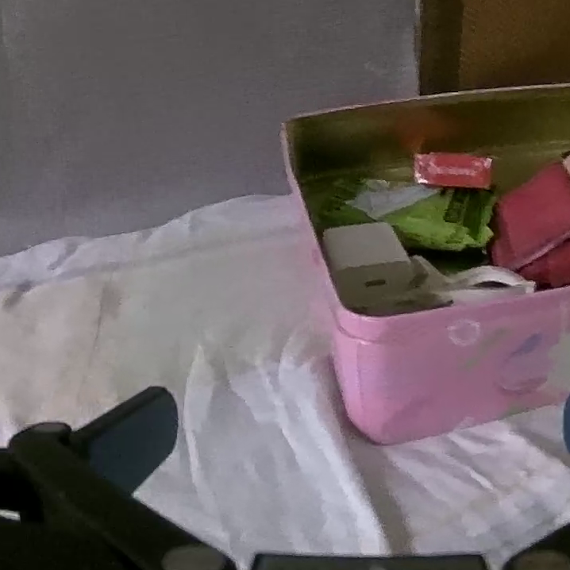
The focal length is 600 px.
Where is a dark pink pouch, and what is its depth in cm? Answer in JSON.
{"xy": [549, 226], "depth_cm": 34.6}
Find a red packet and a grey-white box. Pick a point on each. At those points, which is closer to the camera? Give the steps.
Red packet: at (452, 168), depth ≈ 41.6 cm
Grey-white box: at (371, 259), depth ≈ 34.6 cm
Comparison: 34.6 < 41.6
Closer to the camera: grey-white box
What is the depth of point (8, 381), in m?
0.297
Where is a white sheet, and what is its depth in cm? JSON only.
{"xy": [143, 314], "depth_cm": 35.4}
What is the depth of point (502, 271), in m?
0.313
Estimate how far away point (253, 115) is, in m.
0.490
